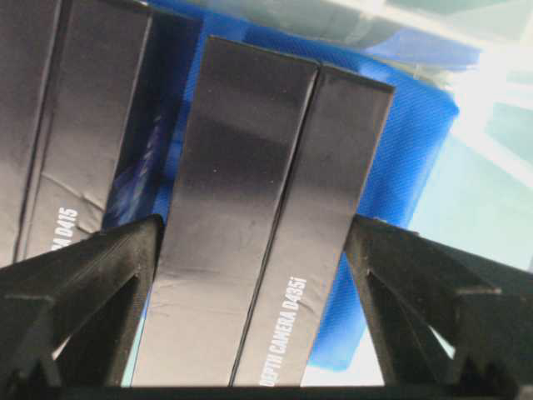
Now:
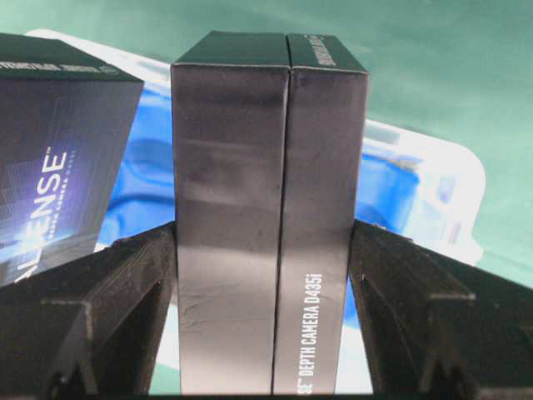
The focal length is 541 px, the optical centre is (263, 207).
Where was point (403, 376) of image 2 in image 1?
on the gripper
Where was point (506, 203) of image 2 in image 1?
out of view
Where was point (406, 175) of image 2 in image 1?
[427, 89]
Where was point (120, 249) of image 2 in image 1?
on the gripper
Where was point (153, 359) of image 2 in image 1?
on the gripper
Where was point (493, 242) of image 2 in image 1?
out of view
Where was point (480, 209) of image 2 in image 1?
out of view
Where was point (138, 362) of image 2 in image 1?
on the gripper
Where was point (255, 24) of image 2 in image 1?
out of view
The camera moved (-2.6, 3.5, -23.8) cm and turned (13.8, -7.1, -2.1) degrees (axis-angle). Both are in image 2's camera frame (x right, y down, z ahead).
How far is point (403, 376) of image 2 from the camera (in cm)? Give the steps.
In image 1: it moves with the camera, so can't triangulate
Estimated depth ~ 11.6 cm
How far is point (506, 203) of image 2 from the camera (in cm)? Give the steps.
In image 1: out of view, so can't triangulate
Estimated depth ~ 46.8 cm
